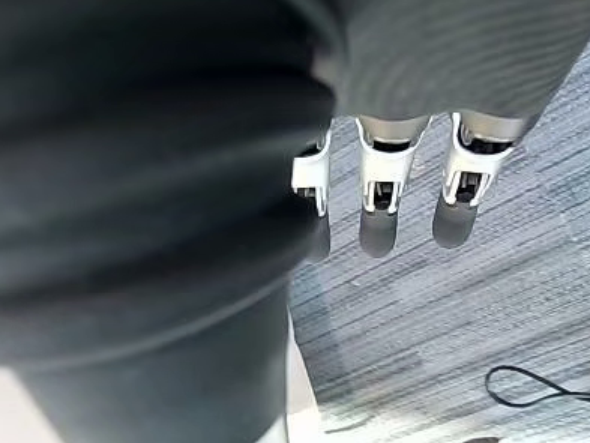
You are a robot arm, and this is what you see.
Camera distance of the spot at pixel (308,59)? From the lens, the spot at pixel (308,59) is about 2.6 inches away.
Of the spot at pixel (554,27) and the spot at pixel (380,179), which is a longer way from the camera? Of the spot at pixel (554,27) and the spot at pixel (380,179), the one farther from the camera is the spot at pixel (380,179).
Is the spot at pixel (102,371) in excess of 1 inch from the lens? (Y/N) Y
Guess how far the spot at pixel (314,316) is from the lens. The distance between the lens and the spot at pixel (314,316) is 26.0 inches.
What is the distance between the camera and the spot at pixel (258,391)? Measured from the camera, the spot at pixel (258,391) is 2.9 inches away.
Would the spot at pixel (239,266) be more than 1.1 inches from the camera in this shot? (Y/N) Y
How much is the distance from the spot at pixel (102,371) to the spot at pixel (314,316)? The real-world distance between the spot at pixel (102,371) and the spot at pixel (314,316) is approximately 24.0 inches.
